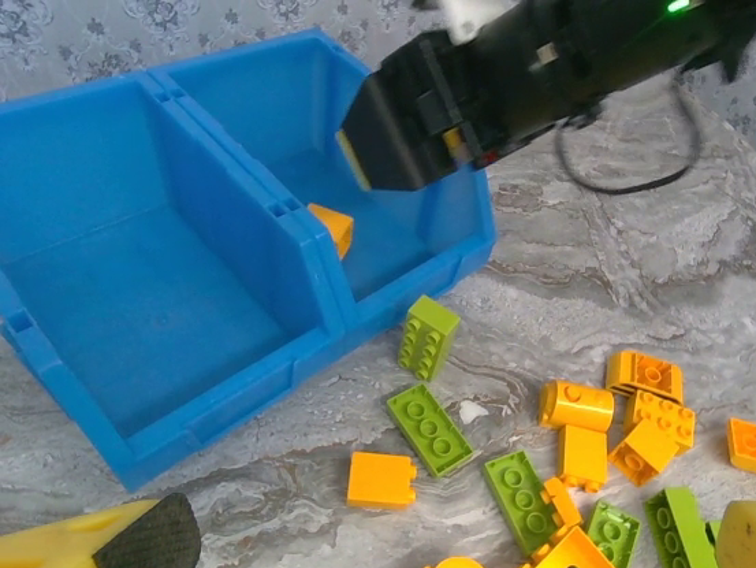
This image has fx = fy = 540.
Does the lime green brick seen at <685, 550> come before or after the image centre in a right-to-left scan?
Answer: before
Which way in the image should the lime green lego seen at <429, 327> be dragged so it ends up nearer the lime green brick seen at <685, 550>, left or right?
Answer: right
